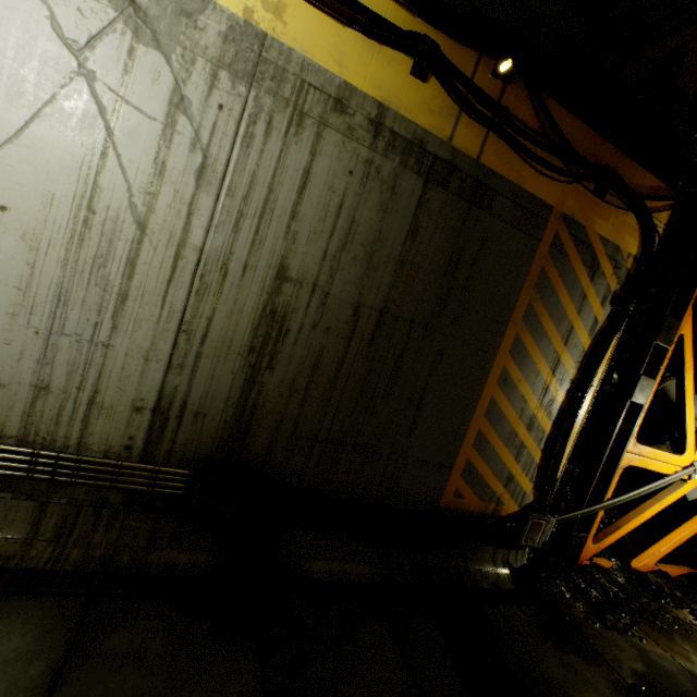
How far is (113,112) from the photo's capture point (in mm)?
3039

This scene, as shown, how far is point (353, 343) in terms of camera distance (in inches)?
163

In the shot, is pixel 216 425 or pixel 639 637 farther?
pixel 639 637

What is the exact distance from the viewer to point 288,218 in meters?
3.65

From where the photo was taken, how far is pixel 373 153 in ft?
12.4

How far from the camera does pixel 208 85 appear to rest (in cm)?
321

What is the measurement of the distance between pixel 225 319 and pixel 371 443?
7.76 feet

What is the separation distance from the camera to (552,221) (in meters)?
4.69

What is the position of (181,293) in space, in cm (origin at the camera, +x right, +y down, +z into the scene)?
(-167, -55, 348)

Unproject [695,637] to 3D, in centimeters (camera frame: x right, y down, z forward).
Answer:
(568, 473, 570)

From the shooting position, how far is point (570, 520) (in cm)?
593

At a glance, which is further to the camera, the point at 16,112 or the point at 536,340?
the point at 536,340

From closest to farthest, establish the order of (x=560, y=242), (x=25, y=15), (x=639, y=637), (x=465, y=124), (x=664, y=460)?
(x=25, y=15)
(x=465, y=124)
(x=560, y=242)
(x=639, y=637)
(x=664, y=460)

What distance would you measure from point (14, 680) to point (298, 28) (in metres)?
5.75

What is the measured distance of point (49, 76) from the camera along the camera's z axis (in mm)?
2867

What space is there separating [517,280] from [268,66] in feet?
12.4

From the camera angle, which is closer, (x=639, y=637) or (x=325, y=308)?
(x=325, y=308)

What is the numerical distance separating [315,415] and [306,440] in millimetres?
329

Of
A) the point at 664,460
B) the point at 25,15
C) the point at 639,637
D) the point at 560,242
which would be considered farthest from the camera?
the point at 664,460

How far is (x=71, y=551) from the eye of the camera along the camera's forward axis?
3432mm

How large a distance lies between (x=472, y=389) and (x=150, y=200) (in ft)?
14.3

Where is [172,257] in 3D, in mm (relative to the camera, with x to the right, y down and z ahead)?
(-1714, -886, 3396)

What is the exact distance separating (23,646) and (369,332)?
396cm
